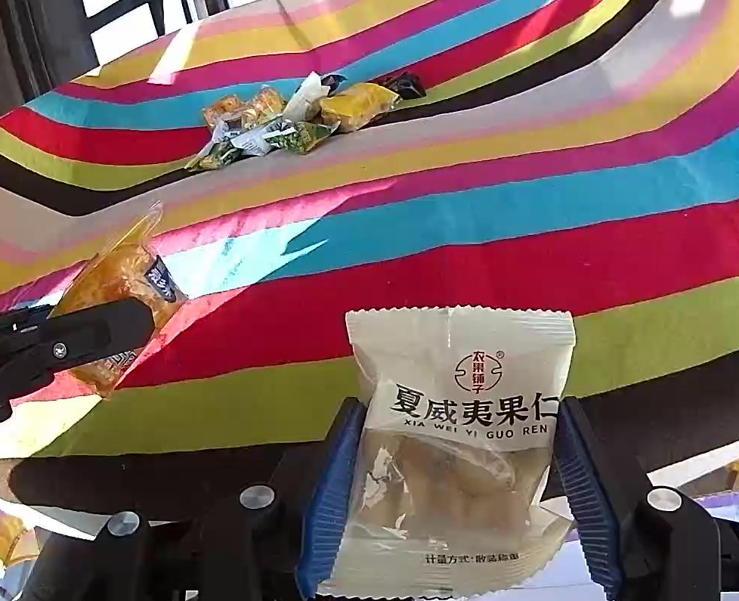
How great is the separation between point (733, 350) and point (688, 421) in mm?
39

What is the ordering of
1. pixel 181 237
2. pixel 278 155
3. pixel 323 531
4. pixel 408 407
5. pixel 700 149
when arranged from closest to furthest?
pixel 323 531 < pixel 408 407 < pixel 700 149 < pixel 181 237 < pixel 278 155

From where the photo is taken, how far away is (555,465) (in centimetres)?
10.5

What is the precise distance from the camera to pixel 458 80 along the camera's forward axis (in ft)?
1.540

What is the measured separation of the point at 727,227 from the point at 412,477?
0.225 meters

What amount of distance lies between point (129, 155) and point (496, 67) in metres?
0.481

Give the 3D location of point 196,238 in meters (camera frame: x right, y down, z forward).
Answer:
(-0.135, -0.046, 0.342)

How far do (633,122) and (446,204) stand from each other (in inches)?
7.07

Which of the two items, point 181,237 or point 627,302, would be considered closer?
point 627,302

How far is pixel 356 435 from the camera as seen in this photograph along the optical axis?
0.109 m

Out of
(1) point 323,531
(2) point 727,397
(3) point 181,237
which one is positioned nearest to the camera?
(1) point 323,531

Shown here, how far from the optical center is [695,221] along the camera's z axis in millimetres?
211

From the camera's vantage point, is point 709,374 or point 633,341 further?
point 633,341

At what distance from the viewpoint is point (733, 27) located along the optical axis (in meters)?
0.236

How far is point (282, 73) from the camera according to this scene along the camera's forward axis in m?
0.594

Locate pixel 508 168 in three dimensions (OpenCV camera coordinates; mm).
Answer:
(95, -93, 305)

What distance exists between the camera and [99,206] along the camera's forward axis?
0.505m

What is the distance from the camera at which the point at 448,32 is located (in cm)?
52.2

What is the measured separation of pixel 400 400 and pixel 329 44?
23.85 inches

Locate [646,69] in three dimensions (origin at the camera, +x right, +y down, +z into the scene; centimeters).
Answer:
(23.5, -20.7, 32.0)

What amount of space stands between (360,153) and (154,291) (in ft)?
0.866

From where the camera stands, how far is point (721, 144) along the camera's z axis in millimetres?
248

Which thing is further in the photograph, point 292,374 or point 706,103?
point 706,103
